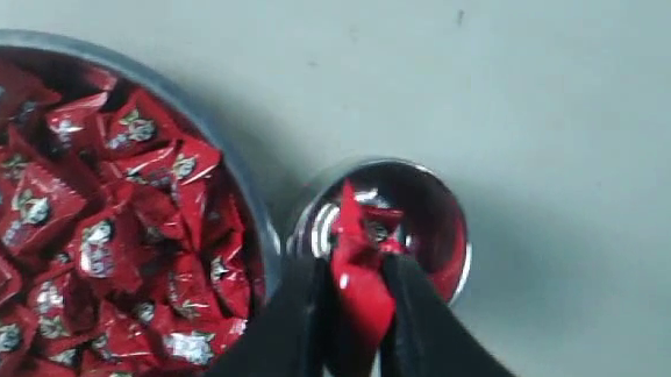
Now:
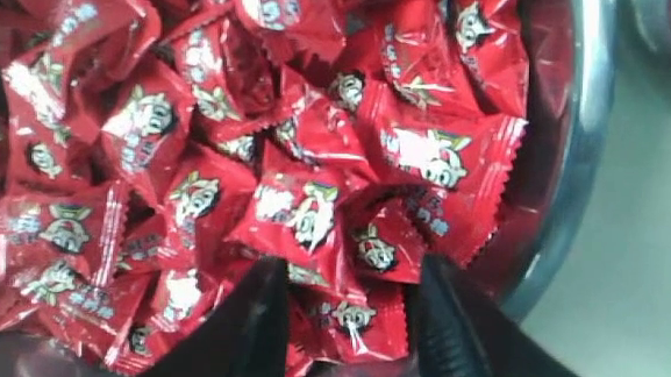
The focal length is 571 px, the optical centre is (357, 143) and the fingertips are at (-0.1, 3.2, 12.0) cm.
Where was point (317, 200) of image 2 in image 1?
out of view
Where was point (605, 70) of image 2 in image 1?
[280, 287]
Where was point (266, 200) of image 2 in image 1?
out of view
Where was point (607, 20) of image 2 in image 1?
[278, 263]
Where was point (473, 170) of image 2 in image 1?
[218, 352]
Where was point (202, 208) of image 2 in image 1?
out of view
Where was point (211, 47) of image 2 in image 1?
[56, 290]
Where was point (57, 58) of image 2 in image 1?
out of view
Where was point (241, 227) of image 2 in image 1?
out of view
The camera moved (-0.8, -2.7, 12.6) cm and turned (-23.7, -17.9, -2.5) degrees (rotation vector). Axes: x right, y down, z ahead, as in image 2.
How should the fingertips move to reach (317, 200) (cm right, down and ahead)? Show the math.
Same point in image 1: out of view, so can't triangulate
Estimated depth ≈ 14.3 cm
Right of the camera = (x − centre x) × depth / focal length = (317 − 357) × 14.3 / 571 = -1.0 cm
Down from the camera = (y − centre y) × depth / focal length = (200 − 143) × 14.3 / 571 = 1.4 cm
Offset = (right, down, depth) − fingertips = (-1.0, 1.4, 14.3) − (-0.1, 3.2, 12.0) = (-0.9, -1.8, 2.3) cm
Between the fingers? no
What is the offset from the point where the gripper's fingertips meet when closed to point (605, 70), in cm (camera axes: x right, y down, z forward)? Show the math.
Same point in image 1: (280, 287)
Lens distortion: small
With the camera's turn undone = (280, 287) rotated by (23.7, 17.9, 2.5) degrees = (461, 46)
Disparity in x = 461 − 605 = -144 px
Pixels from centre = 461 − 357 = 104 px
Depth = (focal length × move right − pixels from centre × move ahead) / disparity = (571 × (-0.8) − 104 × 12.6) / (-144) = (-456.8 − 1310.4) / (-144) = -1767.2 / (-144) = 12.3 cm
Right of the camera = (x − centre x) × depth / focal length = (605 − 357) × 12.3 / 571 = 5.3 cm
Down from the camera = (y − centre y) × depth / focal length = (70 − 143) × 12.3 / 571 = -1.6 cm
Offset = (right, down, depth) − fingertips = (5.3, -1.6, 12.3) − (-0.1, 3.2, 12.0) = (5.4, -4.8, 0.3) cm
Between the fingers? no
